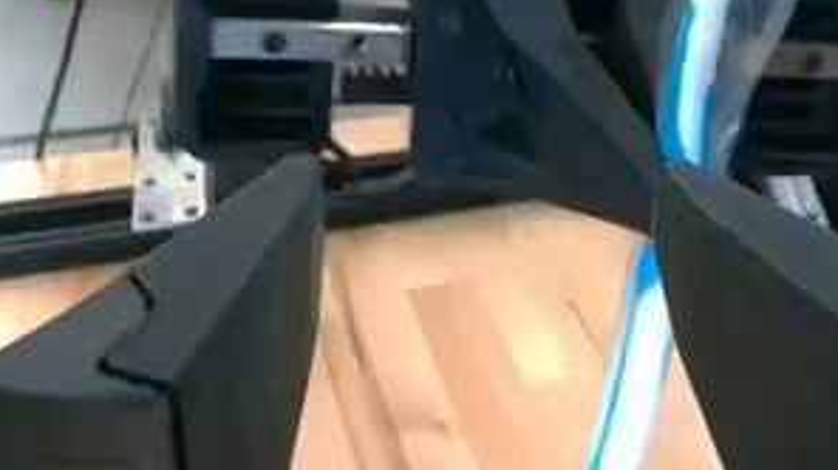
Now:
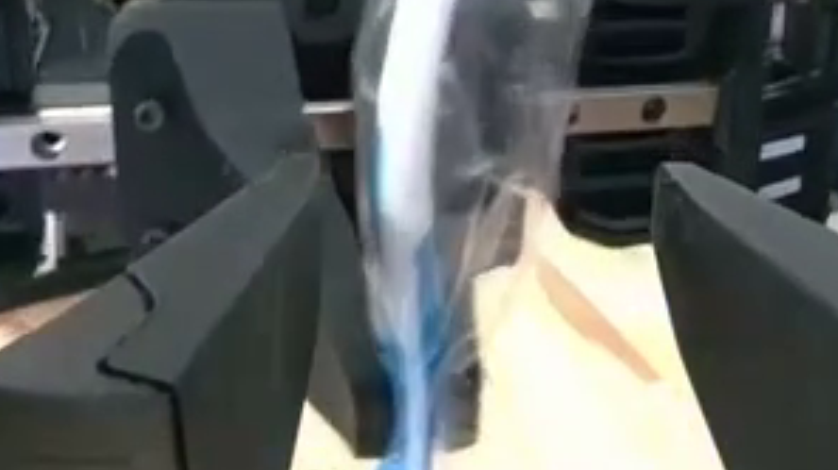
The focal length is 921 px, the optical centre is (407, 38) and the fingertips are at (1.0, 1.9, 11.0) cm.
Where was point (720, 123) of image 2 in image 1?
out of view
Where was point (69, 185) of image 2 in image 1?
[350, 86]
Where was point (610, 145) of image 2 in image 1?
[775, 94]
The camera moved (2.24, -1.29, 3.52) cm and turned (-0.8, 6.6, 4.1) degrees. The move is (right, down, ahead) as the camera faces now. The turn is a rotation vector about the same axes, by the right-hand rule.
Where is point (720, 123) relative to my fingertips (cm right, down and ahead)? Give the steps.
Same point in image 1: out of view, so can't triangulate
Depth ≈ 19.6 cm
Right of the camera = (x − centre x) × depth ÷ focal length = (720 − 407) × 19.6 ÷ 921 = 6.7 cm
Down from the camera = (y − centre y) × depth ÷ focal length = (123 − 38) × 19.6 ÷ 921 = 1.8 cm
Offset = (right, down, depth) − fingertips = (6.7, 1.8, 19.6) − (1.0, 1.9, 11.0) = (5.7, -0.1, 8.6) cm
Between the fingers? no
